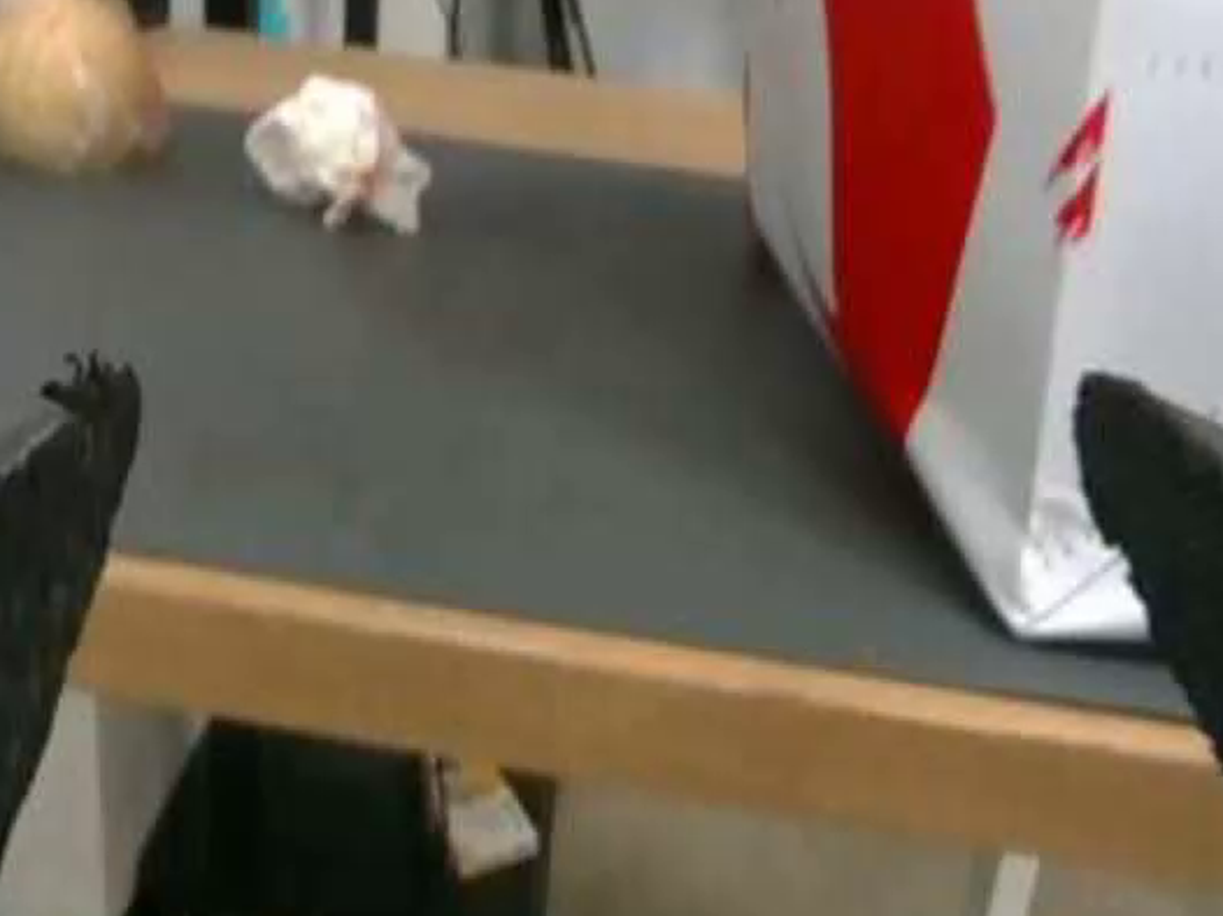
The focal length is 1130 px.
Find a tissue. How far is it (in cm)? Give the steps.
Pixel: (335, 147)
Edges: (297, 205), (397, 126)
Size in the image = √((397 - 297)² + (205 - 126)²) = 127 px
Real size ≈ 5.0 cm
Depth = focal length × real size / size in the image = 1130 × 5.0 / 127 = 44.5 cm
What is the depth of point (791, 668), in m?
0.23
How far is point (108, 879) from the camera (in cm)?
118.3
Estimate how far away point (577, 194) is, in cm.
53.5
